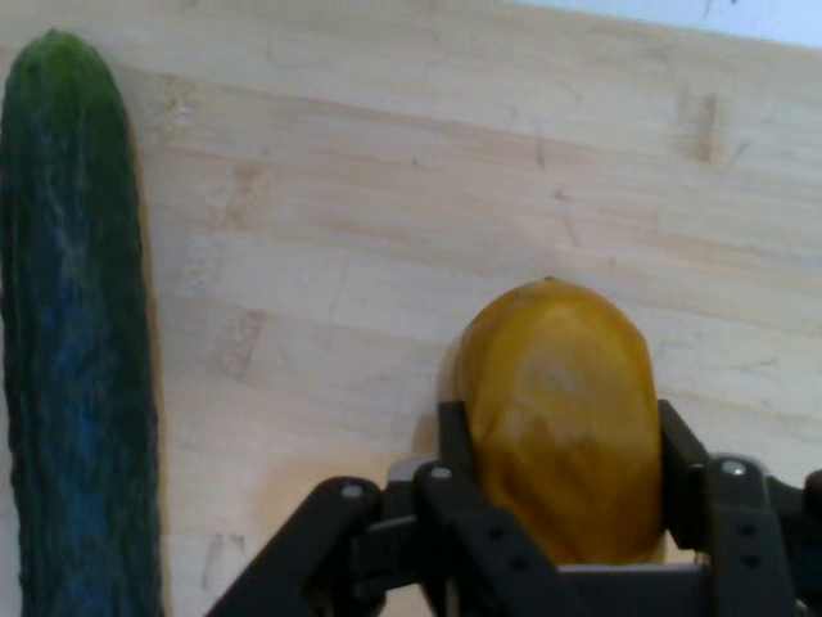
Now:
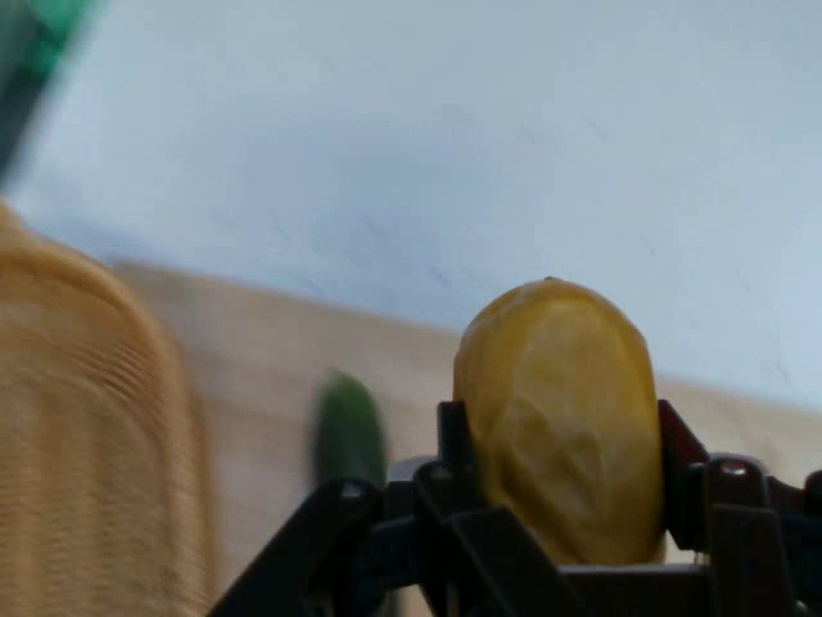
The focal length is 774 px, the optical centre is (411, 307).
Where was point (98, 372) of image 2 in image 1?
out of view
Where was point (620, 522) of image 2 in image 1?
moved
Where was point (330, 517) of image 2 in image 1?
on the gripper
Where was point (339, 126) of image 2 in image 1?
out of view
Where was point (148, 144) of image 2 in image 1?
out of view
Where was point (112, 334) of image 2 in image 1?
out of view
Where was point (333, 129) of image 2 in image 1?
out of view
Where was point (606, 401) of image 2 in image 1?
moved
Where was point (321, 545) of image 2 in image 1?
on the gripper
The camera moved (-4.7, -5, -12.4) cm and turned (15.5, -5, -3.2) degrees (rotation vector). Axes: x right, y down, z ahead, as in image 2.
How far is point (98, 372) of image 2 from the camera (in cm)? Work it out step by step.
Same point in image 1: out of view, so can't triangulate
Estimated depth ≈ 38.9 cm
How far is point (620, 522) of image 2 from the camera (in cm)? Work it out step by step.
Same point in image 1: it moved, so can't triangulate
Estimated depth ≈ 14.7 cm
